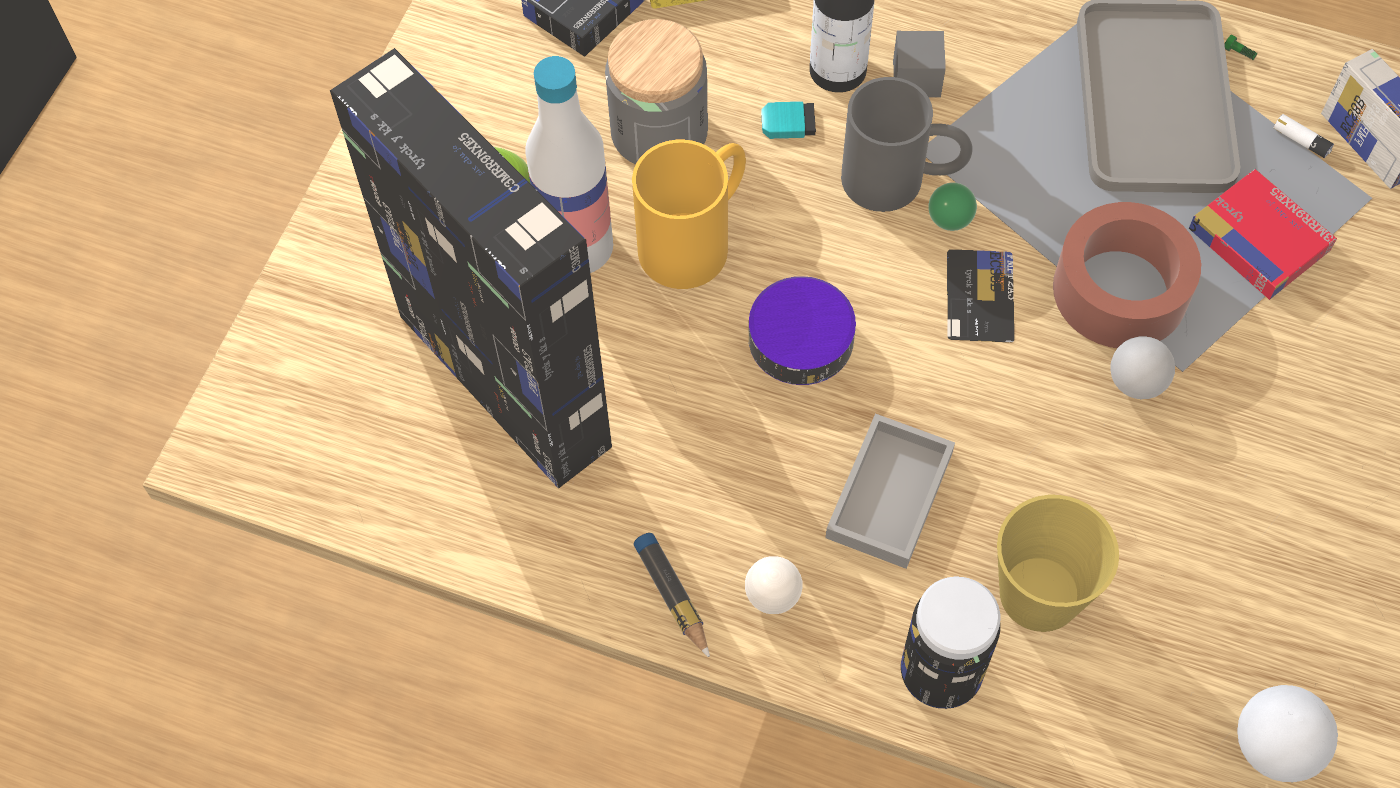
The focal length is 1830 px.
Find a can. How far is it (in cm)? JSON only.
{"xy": [801, 330], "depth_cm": 144.1}
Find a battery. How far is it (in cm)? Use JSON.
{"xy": [1303, 136], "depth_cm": 154.8}
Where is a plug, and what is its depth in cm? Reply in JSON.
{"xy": [788, 120], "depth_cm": 156.6}
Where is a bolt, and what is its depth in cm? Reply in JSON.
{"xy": [1239, 47], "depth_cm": 159.8}
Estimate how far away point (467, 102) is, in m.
1.592
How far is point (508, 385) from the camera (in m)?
1.338
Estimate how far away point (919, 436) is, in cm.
141.6
